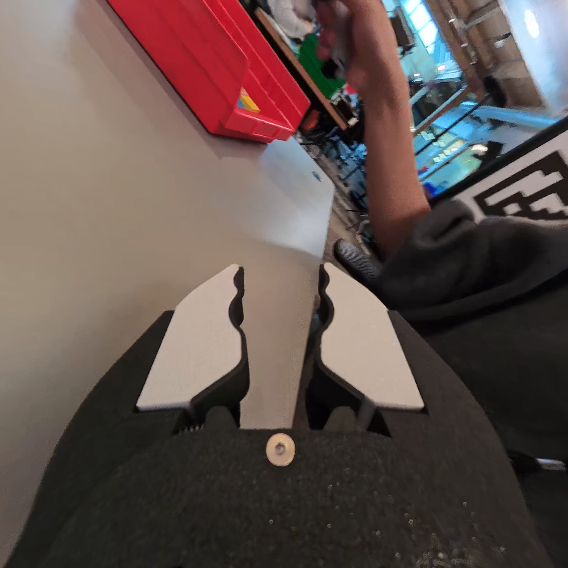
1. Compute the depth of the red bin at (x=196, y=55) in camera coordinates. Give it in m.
0.293
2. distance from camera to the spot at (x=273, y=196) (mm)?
384
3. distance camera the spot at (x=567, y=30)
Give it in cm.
257.1
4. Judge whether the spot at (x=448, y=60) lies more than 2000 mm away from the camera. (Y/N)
Y.
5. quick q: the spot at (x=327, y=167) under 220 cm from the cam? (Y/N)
N.
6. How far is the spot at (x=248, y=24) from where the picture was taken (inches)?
16.8
